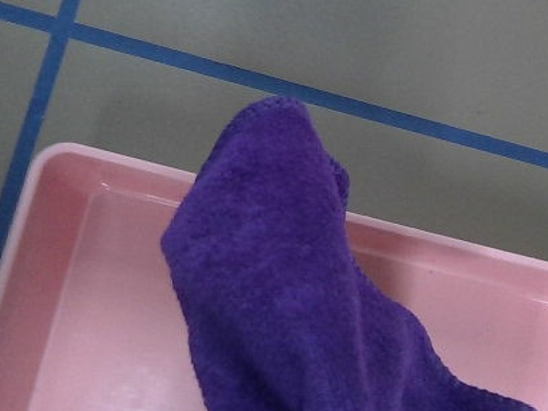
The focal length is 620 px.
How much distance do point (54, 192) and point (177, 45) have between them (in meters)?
0.132

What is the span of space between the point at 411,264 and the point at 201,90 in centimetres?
16.4

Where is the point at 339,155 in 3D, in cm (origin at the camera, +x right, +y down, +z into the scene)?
(4.1, -3.1, 38.2)

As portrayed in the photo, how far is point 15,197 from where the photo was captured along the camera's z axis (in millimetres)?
356

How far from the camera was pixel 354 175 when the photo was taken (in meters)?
0.383

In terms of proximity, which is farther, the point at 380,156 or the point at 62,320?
the point at 380,156

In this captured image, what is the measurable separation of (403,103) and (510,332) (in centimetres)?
15.7

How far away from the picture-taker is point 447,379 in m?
0.171

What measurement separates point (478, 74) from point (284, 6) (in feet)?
0.437

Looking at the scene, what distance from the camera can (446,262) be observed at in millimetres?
360

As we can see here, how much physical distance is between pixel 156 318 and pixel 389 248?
13.8cm

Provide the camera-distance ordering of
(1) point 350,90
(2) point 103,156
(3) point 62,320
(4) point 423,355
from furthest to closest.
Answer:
1. (1) point 350,90
2. (3) point 62,320
3. (2) point 103,156
4. (4) point 423,355

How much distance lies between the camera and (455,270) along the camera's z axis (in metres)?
0.376

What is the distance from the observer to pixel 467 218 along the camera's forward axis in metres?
0.392

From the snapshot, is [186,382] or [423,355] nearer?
[423,355]

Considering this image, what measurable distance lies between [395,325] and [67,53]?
280mm

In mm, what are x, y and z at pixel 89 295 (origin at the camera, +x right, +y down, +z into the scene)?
(-103, 50, 355)

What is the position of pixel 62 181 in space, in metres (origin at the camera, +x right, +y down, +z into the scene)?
(-0.098, -0.011, 0.292)

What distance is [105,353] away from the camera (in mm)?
355

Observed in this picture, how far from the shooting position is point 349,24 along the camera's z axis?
387 mm

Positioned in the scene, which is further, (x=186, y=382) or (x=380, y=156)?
(x=380, y=156)

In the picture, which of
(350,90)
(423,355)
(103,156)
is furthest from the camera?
(350,90)

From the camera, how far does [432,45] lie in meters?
0.394
